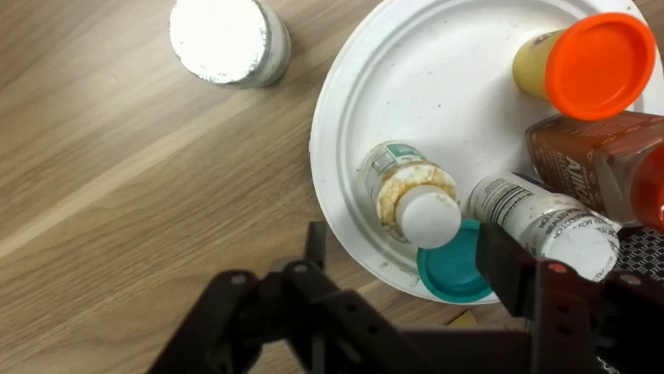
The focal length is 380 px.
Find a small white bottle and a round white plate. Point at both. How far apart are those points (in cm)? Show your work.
Small white bottle: at (411, 187), depth: about 17.6 cm
Round white plate: at (420, 90), depth: about 23.9 cm
Gap in the image plane: about 6.4 cm
Depth gap = 23.9 - 17.6 = 6.3 cm
Distance = sqrt(gap in the image plane^2 + depth gap^2) = sqrt(6.4^2 + 6.3^2) = 9.0 cm
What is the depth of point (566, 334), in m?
0.086
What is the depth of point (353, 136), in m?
0.242
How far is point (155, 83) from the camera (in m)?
0.238
